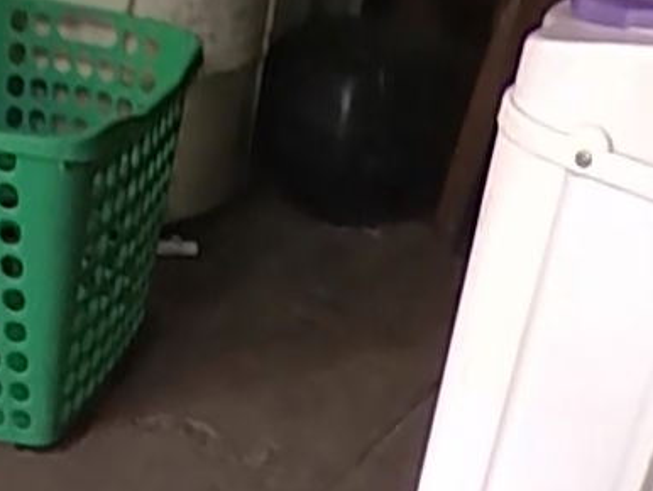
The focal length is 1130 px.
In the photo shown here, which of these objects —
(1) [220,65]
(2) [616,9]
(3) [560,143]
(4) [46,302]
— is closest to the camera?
(3) [560,143]

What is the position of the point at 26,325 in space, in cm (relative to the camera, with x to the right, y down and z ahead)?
(-31.9, 8.5, 118.2)

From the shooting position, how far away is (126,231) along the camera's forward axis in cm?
134.1

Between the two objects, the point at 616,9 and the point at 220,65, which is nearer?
the point at 616,9

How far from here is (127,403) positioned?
1.386 meters

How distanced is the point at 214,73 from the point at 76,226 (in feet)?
1.568

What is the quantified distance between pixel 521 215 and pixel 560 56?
0.262ft

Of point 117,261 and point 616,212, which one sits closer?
point 616,212

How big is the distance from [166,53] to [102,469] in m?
0.501

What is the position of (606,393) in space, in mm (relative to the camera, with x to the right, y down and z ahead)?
(139, 74, 563)

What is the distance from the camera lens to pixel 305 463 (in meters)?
1.311

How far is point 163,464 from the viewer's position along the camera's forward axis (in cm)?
127.8

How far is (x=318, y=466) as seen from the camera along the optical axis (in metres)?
1.307

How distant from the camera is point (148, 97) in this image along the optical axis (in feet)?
4.558

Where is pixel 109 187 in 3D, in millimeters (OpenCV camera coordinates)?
(-246, -66, 1271)

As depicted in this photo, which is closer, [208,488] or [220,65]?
[208,488]

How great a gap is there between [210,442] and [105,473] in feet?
0.498

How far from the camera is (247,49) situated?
158.6 cm

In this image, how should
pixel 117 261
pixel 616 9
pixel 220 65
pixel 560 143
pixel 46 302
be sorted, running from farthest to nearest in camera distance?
pixel 220 65 → pixel 117 261 → pixel 46 302 → pixel 616 9 → pixel 560 143

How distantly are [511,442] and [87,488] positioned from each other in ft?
2.405

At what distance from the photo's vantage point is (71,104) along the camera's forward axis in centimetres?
143.5

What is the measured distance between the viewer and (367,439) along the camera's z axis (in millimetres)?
1431

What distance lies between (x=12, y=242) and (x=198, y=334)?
36.7 centimetres
